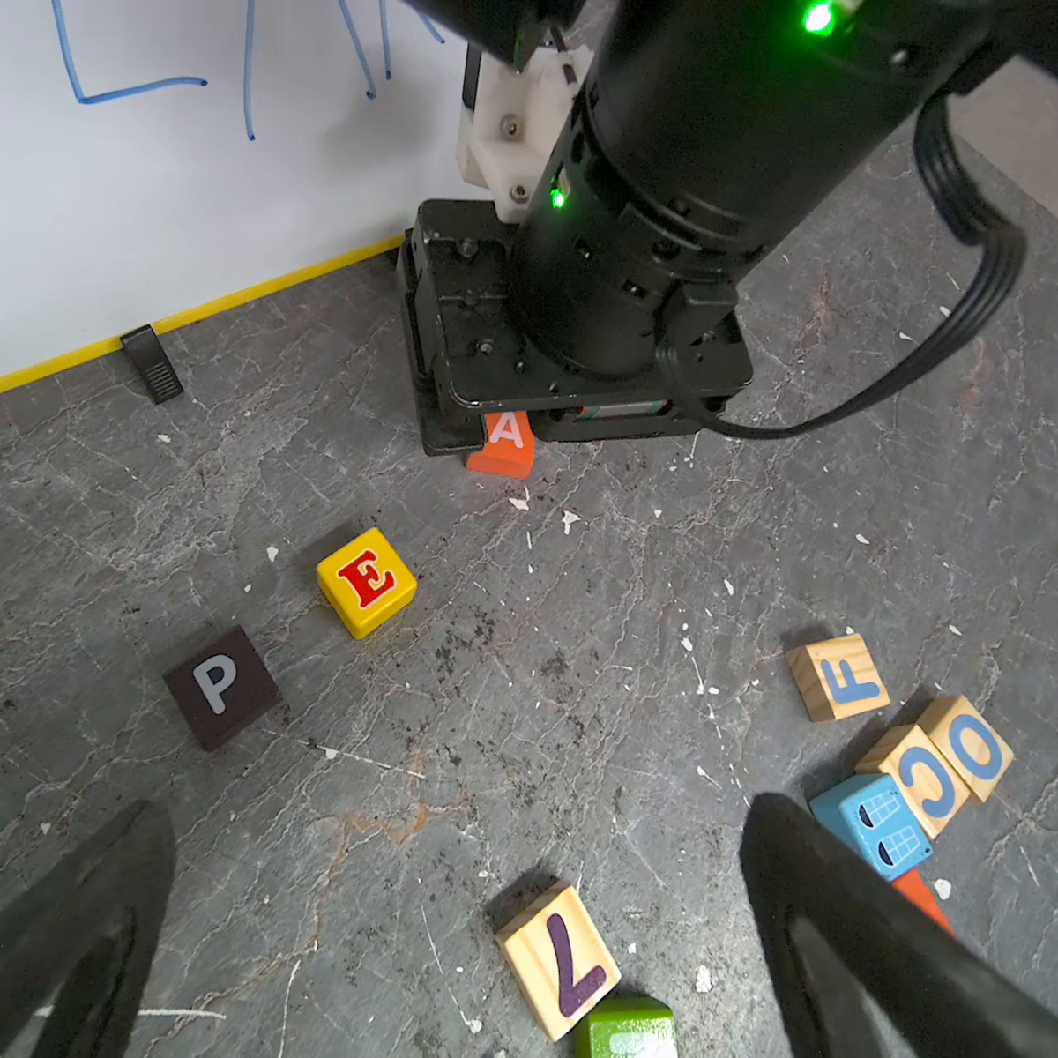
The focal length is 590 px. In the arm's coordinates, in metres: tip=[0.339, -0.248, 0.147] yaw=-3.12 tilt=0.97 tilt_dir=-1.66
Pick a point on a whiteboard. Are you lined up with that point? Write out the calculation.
Whiteboard: pixel (26, 229)
Spot straight below the gripper: (399, 841)
Error right in the picture ≈ -0.147 m
Error up in the picture ≈ 0.183 m
Picture right, in the arm's axes = (cos(yaw), sin(yaw)) = (cos(-3.12), sin(-3.12)) = (-1.000, -0.022)
Picture up, in the arm's axes = (-sin(yaw), cos(yaw)) = (0.022, -1.000)
Move = error right × picture right + error up × picture up = -0.147 × (-1.000, -0.022) + 0.183 × (0.022, -1.000) = (0.151, -0.180) m
Goal = tip + move = (0.339, -0.248) + (0.151, -0.180) = (0.490, -0.428) m
Distance to move = √(0.151² + (-0.180)²) = 0.235 m
Lined up (within 0.02 m)? 0.235 ≥ 0.02, so no
